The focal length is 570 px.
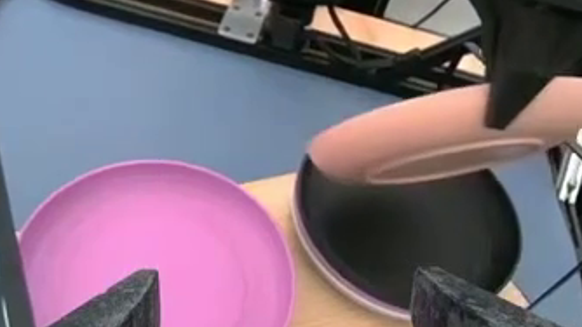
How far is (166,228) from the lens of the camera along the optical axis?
1.418 feet

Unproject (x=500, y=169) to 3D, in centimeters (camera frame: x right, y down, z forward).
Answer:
(25.2, 0.8, 70.2)

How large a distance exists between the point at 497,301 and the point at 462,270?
0.42 meters

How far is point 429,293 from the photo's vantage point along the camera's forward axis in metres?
0.10

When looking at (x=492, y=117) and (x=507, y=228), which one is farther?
(x=507, y=228)

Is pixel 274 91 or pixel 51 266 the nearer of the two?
pixel 51 266

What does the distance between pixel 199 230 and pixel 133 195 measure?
0.06m

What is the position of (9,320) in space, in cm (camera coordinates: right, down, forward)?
(-13.0, 7.3, 24.6)

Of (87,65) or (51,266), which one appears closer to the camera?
(51,266)

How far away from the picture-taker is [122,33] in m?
0.71

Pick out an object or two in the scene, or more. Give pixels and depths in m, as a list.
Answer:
- black plate [408,232]: 0.503 m
- pale pink plate [434,140]: 0.327 m

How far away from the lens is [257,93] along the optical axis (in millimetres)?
698

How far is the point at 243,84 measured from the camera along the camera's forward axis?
2.303ft

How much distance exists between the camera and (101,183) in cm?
42.9

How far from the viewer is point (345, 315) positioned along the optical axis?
1.503ft

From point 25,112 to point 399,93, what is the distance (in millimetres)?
464

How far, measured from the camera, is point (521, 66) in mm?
298

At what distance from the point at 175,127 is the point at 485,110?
1.262 feet
